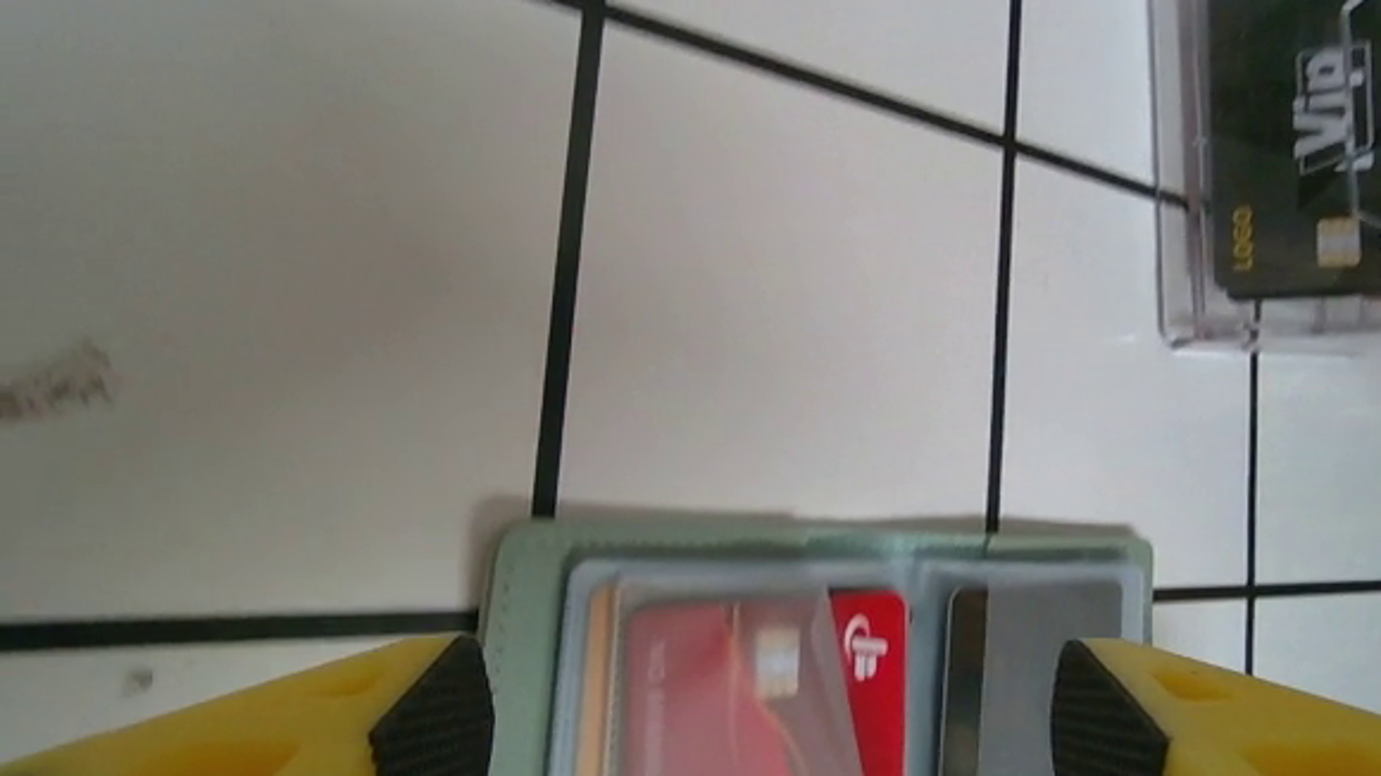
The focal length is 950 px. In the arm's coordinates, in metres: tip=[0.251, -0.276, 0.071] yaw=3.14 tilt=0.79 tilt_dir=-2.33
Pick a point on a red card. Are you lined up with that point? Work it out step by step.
Red card: pixel (870, 617)
Going straight down, the gripper lands at: (539, 587)
Gap right in the picture ~ 0.058 m
Gap up in the picture ~ -0.010 m
Picture right, in the arm's axes = (cos(yaw), sin(yaw)) = (cos(3.14), sin(3.14)) = (-1.000, 0.002)
Picture up, in the arm's axes = (-sin(yaw), cos(yaw)) = (-0.002, -1.000)
Move = gap right * picture right + gap up * picture up = 0.058 * (-1.000, 0.002) + (-0.010) * (-0.002, -1.000) = (-0.058, 0.010) m
Goal = tip + move = (0.251, -0.276) + (-0.058, 0.010) = (0.193, -0.266) m
Distance to move = sqrt((-0.058)**2 + 0.010**2) = 0.059 m
Lined up (within 0.02 m)? 0.059 >= 0.02, so no
